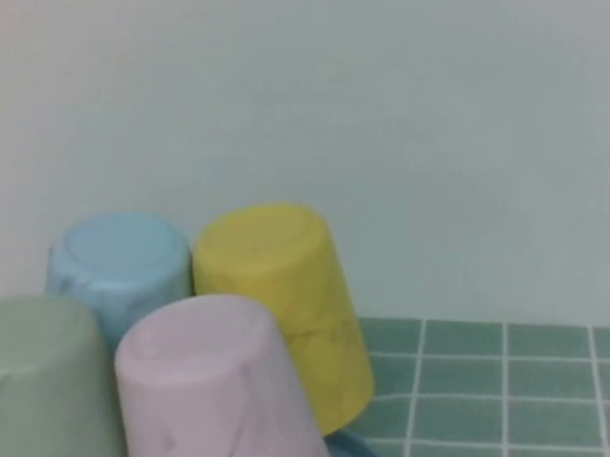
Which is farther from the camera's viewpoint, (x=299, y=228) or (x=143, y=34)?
(x=143, y=34)

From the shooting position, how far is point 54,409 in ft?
1.119

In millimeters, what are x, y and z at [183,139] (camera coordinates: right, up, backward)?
(-68, 50, -565)

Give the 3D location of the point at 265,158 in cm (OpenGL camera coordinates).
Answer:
(-2.2, 3.9, -56.0)

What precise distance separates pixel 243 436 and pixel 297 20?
260 millimetres

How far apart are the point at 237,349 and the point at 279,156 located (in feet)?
0.805

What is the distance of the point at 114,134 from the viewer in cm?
57.2

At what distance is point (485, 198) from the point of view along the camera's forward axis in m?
0.547

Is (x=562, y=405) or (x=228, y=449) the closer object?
(x=228, y=449)

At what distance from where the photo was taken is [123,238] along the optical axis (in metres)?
0.404

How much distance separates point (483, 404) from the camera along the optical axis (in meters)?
0.514

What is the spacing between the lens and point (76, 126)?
1.882 feet

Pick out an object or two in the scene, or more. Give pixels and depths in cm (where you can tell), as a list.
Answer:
- yellow cup (282, 307)
- light green cup (32, 436): 34.1 cm
- pale pink cup (232, 444): 32.7 cm
- light blue cup (119, 263): 38.9 cm

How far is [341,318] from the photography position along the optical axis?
0.405 metres

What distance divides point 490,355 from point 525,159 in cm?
10.9

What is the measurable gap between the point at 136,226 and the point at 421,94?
186 millimetres

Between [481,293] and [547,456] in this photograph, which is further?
[481,293]

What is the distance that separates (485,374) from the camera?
1.763 feet
